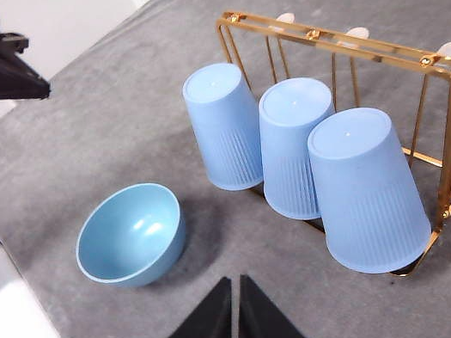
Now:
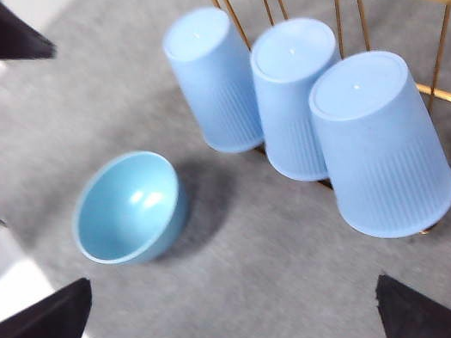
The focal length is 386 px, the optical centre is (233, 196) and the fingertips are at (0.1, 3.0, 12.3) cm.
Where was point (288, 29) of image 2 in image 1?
[292, 84]
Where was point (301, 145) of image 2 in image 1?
[297, 186]
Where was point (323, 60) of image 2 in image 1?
[320, 113]
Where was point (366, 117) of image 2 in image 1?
[355, 158]
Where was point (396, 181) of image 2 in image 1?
[379, 218]
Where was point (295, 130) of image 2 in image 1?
[293, 170]
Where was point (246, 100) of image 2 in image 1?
[250, 144]
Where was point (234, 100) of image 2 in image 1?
[240, 143]
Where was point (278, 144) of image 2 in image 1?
[276, 183]
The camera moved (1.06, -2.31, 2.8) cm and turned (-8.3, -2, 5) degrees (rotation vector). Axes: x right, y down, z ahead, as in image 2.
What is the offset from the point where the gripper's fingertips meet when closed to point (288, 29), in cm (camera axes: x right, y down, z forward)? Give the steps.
Match in image 1: (292, 84)
Lens distortion: small
Corrected for the turn = (292, 84) rotated by (8.3, 2, -5) degrees = (296, 14)
Disparity in y = 14 - 29 = -15 px
Pixels from centre = 14 - 196 = -182 px
Depth = (focal length · move down - pixels from centre · move ahead) / disparity = (386 · (-2.31) - (-182) · 2.8) / (-15) = (-891.66 - (-509.6)) / (-15) = -382.06 / (-15) = 25.5 cm
Right of the camera = (x - centre x) · depth / focal length = (288 - 233) · 25.5 / 386 = 3.6 cm
Down from the camera = (y - centre y) · depth / focal length = (29 - 196) · 25.5 / 386 = -11.0 cm
Offset = (right, down, depth) - fingertips = (3.6, -11.0, 25.5) - (0.1, 3.0, 12.3) = (3.5, -14.0, 13.2) cm
Would closing now pinch that exact spot? no
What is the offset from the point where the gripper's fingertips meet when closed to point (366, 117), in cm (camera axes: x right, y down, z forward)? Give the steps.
Match in image 1: (355, 158)
Lens distortion: small
Corrected for the turn = (355, 158) rotated by (8.3, 2, -5) degrees = (367, 88)
Disparity in y = 88 - 117 = -29 px
Pixels from centre = 88 - 196 = -108 px
Depth = (focal length · move down - pixels from centre · move ahead) / disparity = (386 · (-2.31) - (-108) · 2.8) / (-29) = (-891.66 - (-302.4)) / (-29) = -589.26 / (-29) = 20.3 cm
Right of the camera = (x - centre x) · depth / focal length = (366 - 233) · 20.3 / 386 = 7.0 cm
Down from the camera = (y - centre y) · depth / focal length = (117 - 196) · 20.3 / 386 = -4.2 cm
Offset = (right, down, depth) - fingertips = (7.0, -4.2, 20.3) - (0.1, 3.0, 12.3) = (6.9, -7.2, 8.0) cm
Would closing now pinch that exact spot? no
